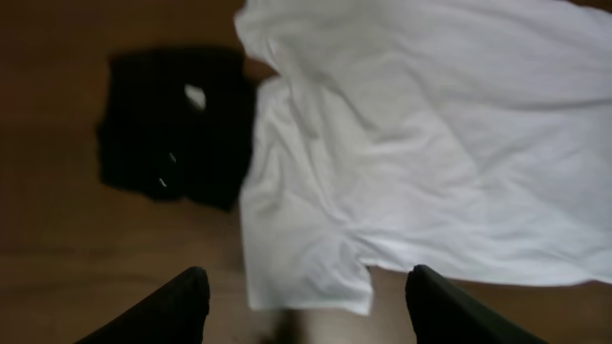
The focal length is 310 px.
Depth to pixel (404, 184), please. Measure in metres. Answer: About 0.439 m.
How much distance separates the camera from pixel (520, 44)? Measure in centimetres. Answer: 44.6 cm, roughly.
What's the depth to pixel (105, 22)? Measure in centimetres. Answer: Somewhere near 45.6 cm.
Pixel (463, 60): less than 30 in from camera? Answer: Yep.
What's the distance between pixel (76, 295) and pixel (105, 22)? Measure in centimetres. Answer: Around 40.5 cm, point to point.
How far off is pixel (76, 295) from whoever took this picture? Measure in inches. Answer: Approximately 17.7 in.
